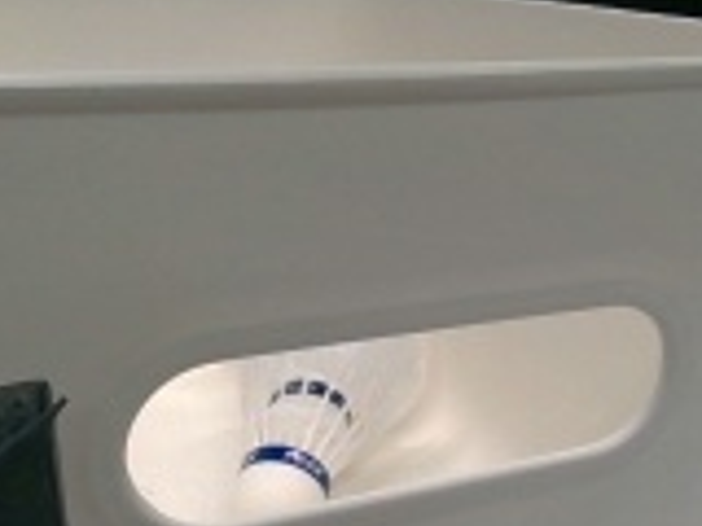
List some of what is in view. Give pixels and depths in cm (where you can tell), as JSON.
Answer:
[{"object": "shuttlecock", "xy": [309, 436]}, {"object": "bin", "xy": [243, 208], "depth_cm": 12.2}]

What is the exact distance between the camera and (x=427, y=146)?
5.03 inches

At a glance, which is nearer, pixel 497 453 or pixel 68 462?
pixel 68 462

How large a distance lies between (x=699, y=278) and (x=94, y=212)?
97 millimetres

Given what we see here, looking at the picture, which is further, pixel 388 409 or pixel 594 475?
pixel 388 409

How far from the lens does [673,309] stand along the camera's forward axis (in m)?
0.155

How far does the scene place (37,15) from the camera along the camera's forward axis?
341 mm

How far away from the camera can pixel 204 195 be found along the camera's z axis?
119mm

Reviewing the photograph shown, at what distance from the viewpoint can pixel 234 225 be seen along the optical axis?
0.122m

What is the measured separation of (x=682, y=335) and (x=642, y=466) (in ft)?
0.083

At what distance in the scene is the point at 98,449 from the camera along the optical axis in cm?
12.6

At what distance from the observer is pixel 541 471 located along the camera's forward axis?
0.156 metres

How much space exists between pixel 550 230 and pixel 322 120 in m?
0.040

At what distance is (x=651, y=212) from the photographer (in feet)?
0.481

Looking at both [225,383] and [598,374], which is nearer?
[598,374]

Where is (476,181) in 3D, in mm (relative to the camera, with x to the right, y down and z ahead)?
(17, -11, 132)

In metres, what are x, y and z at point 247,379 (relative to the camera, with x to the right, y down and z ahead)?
(-0.036, 0.041, 0.335)
